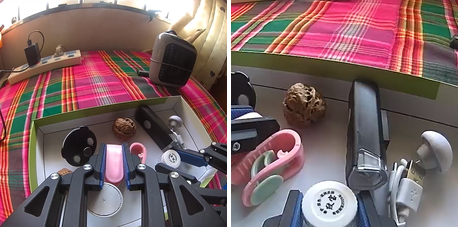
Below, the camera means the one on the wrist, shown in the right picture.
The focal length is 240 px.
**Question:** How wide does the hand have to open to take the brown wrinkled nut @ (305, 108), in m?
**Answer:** 0.027m

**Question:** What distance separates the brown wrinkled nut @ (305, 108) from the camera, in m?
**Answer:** 0.149m

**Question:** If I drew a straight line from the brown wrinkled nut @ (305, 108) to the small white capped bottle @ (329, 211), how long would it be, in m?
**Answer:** 0.068m

